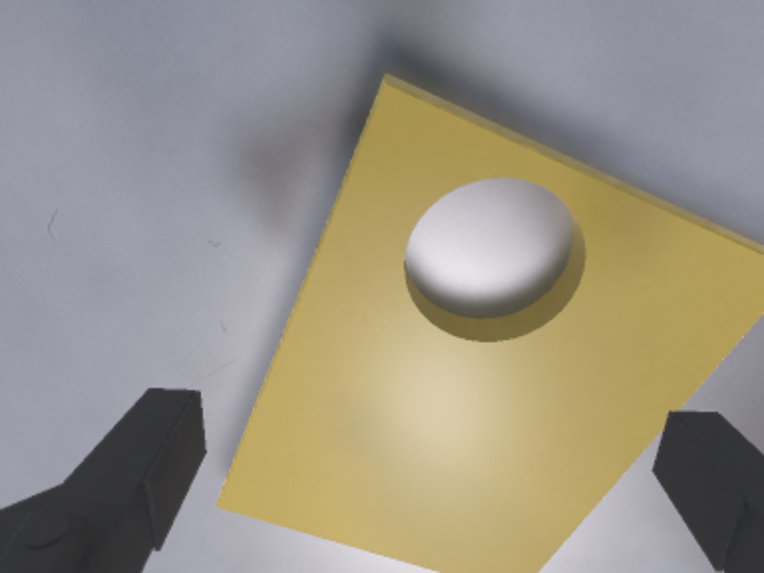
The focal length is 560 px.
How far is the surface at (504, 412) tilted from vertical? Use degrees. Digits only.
90
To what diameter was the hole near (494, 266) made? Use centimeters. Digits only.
4
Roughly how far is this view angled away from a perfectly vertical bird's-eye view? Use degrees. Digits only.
28
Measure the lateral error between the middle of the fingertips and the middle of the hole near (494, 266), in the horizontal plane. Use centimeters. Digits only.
2
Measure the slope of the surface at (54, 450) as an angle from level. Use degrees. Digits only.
0
